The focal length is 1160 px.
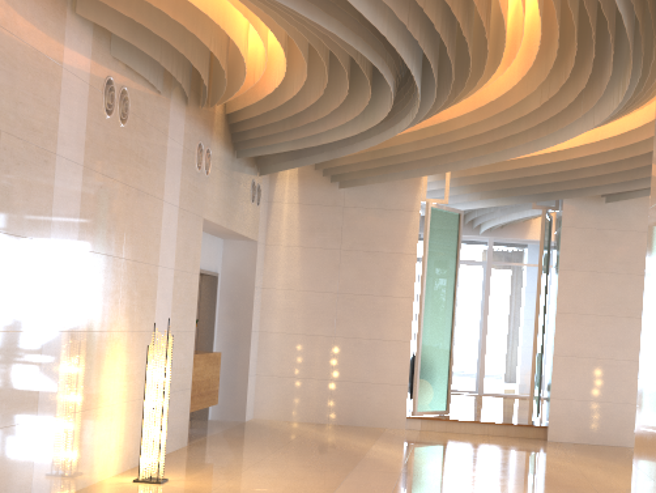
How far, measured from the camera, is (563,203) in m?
16.7

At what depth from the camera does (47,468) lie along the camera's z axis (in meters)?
8.86

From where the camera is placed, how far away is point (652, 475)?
7.38 m

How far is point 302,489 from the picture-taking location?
10310 mm

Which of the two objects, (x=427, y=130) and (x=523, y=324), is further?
(x=523, y=324)

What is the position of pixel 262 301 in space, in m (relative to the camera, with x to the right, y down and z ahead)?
(-0.98, 0.83, 17.41)

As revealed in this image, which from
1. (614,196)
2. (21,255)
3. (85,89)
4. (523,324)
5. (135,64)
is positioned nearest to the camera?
(21,255)

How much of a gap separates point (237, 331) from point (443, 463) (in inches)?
190

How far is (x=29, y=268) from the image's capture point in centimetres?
830

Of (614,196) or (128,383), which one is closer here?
(128,383)

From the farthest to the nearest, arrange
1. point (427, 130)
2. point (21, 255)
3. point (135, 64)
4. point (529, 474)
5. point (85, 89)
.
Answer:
point (427, 130)
point (529, 474)
point (135, 64)
point (85, 89)
point (21, 255)

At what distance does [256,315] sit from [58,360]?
27.0ft

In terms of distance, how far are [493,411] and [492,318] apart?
524 centimetres

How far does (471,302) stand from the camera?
80.0ft

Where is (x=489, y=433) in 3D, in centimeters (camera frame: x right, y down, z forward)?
(238, 276, 1689)

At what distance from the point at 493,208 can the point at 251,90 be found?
26.5 ft

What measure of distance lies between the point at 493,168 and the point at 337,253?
8.63 ft

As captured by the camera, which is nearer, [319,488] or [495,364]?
[319,488]

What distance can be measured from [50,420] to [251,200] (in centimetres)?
765

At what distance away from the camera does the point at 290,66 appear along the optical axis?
12521 mm

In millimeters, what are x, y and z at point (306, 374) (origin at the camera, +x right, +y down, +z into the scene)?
(-317, 1909, 17251)

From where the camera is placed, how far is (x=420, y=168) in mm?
15074

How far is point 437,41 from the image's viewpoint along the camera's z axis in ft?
31.4
